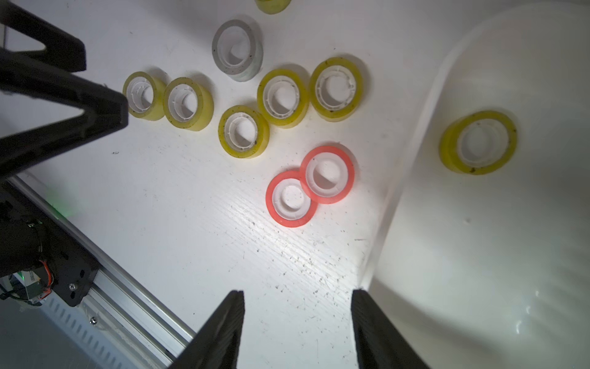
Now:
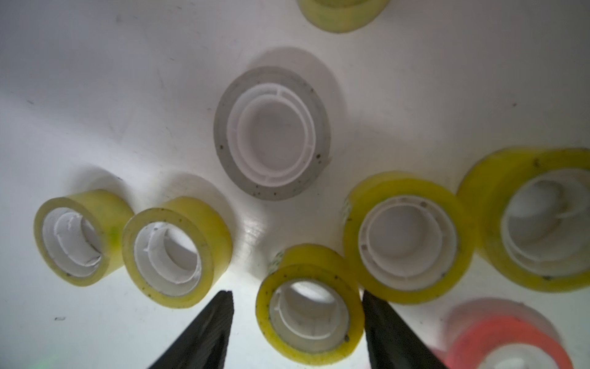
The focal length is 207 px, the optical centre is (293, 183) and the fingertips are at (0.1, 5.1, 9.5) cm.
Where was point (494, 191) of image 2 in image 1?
[314, 74]
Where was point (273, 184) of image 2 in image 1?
[232, 67]
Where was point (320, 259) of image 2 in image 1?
[248, 105]
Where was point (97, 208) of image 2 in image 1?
[155, 80]
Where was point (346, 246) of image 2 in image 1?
[258, 97]
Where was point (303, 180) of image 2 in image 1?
[244, 66]
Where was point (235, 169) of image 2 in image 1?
[218, 60]
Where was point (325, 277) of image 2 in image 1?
[249, 111]
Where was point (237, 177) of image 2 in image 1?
[218, 64]
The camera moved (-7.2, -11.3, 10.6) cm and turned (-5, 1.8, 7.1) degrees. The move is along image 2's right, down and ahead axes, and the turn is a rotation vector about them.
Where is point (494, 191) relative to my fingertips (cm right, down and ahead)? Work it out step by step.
Same point in image 1: (314, 74)
Lens distortion: small
With the camera's turn undone = (314, 74) rotated by (5, -1.8, -7.1) degrees = (293, 49)
Disparity in x = 293 - 494 = -201 px
Pixels from centre = 293 - 293 = 0 px
Depth = (focal length * move right - pixels from centre * move ahead) / disparity = (207 * (-7.2) - 0 * 10.6) / (-201) = (-1490.4 - 0) / (-201) = -1490.4 / (-201) = 7.4 cm
Right of the camera = (x - centre x) * depth / focal length = (494 - 293) * 7.4 / 207 = 7.2 cm
Down from the camera = (y - centre y) * depth / focal length = (191 - 183) * 7.4 / 207 = 0.3 cm
From the fingertips = (right, down, depth) - fingertips = (7.2, 0.3, 7.4) - (0.1, 5.1, 9.5) = (7.1, -4.8, -2.1) cm
Between the fingers? no
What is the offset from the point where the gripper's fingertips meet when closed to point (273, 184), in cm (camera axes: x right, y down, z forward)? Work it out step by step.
Same point in image 1: (232, 67)
Lens distortion: small, but non-square pixels can throw off triangulation
Estimated depth ≈ 8.6 cm
Right of the camera = (x - centre x) * depth / focal length = (273 - 293) * 8.6 / 207 = -0.8 cm
Down from the camera = (y - centre y) * depth / focal length = (184 - 183) * 8.6 / 207 = 0.0 cm
From the fingertips = (right, down, depth) - fingertips = (-0.8, 0.0, 8.6) - (0.1, 5.1, 9.5) = (-0.9, -5.1, -0.9) cm
Between the fingers? no
